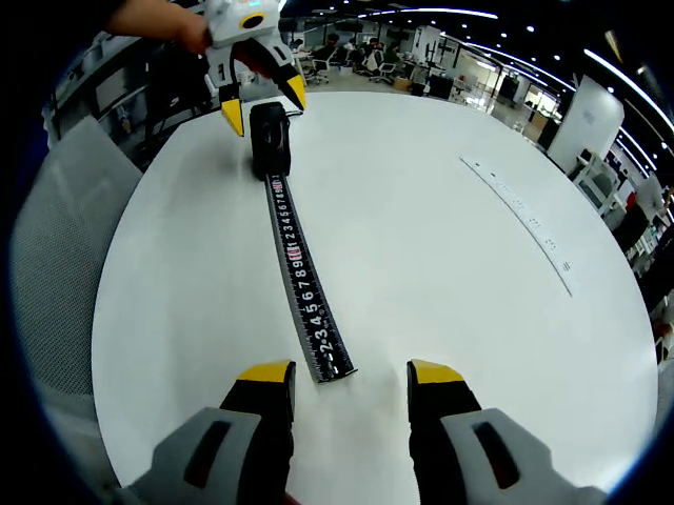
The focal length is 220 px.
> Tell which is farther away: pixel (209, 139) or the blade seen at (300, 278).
pixel (209, 139)
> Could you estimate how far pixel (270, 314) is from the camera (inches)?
6.3 inches
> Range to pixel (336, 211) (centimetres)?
22.7 centimetres
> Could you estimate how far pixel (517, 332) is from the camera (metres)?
0.160 metres
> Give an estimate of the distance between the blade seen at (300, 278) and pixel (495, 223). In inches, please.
9.9 inches
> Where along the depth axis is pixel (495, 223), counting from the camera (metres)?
0.244 metres
